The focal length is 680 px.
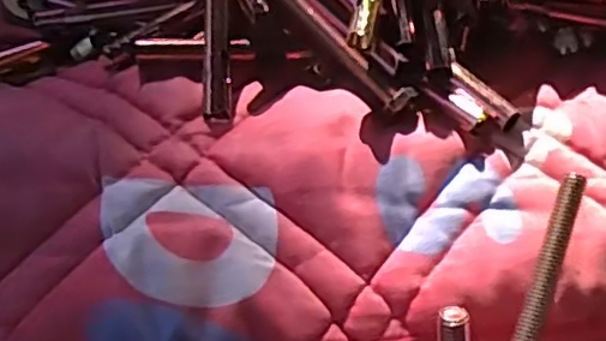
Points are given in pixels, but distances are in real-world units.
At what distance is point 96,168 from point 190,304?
68 mm

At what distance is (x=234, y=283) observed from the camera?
0.261m

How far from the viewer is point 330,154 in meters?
0.281

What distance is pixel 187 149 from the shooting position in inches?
11.33

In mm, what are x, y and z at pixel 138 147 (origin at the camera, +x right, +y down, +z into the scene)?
(-69, -10, 287)

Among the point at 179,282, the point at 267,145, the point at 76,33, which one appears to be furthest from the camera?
the point at 76,33

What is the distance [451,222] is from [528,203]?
32mm

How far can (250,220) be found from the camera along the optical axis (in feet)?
0.903

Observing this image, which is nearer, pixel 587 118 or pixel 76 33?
pixel 587 118

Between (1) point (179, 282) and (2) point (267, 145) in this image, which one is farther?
(2) point (267, 145)

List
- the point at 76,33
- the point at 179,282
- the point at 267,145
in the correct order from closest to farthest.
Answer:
the point at 179,282, the point at 267,145, the point at 76,33

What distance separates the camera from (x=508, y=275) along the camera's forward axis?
266 millimetres

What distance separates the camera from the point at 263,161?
28.0cm

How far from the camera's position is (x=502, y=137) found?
0.290m

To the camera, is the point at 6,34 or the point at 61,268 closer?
the point at 61,268

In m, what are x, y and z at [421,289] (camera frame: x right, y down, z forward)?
(0.047, 0.048, 0.270)

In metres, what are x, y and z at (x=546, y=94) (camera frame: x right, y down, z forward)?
(0.111, -0.035, 0.306)

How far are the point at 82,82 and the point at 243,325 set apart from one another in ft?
0.456

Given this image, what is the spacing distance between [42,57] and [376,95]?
17.0 cm

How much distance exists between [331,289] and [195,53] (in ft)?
0.408

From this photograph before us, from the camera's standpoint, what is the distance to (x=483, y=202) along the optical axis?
11.03 inches

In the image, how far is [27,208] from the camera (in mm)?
264
